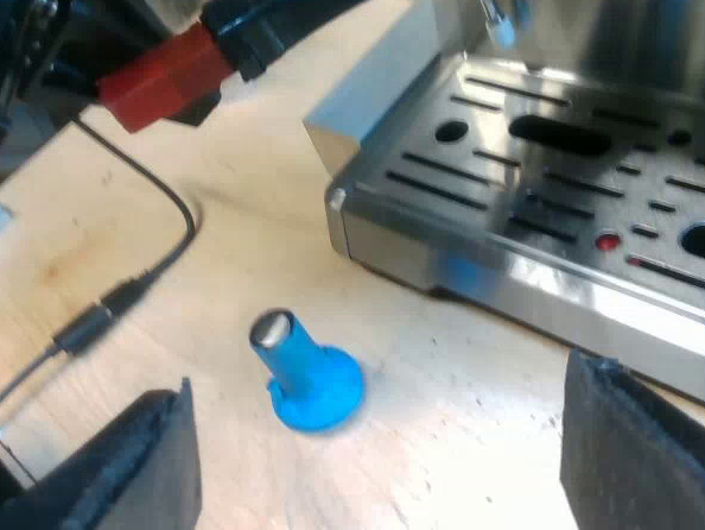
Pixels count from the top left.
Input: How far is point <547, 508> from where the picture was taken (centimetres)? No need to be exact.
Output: About 32 centimetres.
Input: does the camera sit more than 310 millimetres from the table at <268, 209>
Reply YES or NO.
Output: YES.
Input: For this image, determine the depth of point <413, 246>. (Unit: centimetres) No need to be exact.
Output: About 37 centimetres.
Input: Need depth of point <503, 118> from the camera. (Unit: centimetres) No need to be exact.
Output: About 40 centimetres.
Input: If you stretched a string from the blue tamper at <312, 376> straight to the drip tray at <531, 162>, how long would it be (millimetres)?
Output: About 155 millimetres.
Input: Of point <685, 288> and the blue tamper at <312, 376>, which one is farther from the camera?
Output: The blue tamper at <312, 376>.
